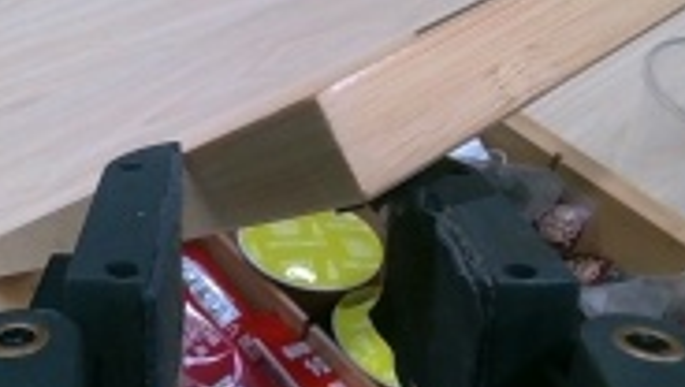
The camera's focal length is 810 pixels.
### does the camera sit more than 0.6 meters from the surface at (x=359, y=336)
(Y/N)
N.

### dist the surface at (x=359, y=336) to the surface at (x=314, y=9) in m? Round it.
0.32 meters.

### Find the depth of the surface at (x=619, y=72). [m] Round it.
0.53 meters.

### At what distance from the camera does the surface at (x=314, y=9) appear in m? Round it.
0.54 meters.

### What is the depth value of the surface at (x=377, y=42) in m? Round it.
0.52 meters.

